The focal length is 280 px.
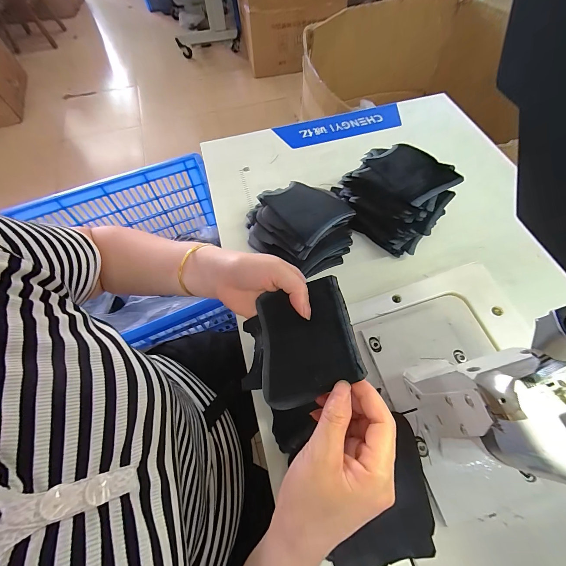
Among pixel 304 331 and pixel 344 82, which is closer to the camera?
pixel 304 331

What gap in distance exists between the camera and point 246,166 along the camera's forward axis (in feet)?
1.70

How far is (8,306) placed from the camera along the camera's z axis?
179 millimetres

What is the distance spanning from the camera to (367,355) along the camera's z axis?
0.34 meters

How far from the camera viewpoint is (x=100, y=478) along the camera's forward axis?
0.550ft

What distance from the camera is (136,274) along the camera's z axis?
346 mm

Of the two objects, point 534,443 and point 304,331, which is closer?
point 534,443

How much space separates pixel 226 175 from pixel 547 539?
0.61 metres

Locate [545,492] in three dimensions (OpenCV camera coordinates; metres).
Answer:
(0.248, 0.198, 0.259)

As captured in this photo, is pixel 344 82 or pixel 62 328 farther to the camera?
pixel 344 82

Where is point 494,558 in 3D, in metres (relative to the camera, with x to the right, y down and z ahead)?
(0.192, 0.249, 0.247)

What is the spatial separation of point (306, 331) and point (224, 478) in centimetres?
23.7

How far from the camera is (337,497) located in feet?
0.59

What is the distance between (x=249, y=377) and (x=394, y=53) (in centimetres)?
141.6

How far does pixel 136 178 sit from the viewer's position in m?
0.74

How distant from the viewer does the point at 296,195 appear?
0.41 meters

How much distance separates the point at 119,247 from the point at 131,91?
7.259ft

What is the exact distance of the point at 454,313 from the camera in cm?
35.2

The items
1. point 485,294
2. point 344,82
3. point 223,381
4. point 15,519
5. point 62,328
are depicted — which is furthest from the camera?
point 344,82

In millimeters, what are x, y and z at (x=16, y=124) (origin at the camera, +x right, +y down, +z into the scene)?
(-1700, -1008, 1761)

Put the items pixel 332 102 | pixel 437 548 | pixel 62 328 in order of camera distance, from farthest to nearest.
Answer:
pixel 332 102, pixel 437 548, pixel 62 328

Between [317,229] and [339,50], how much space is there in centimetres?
112.5

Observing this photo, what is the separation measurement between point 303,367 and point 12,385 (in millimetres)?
199
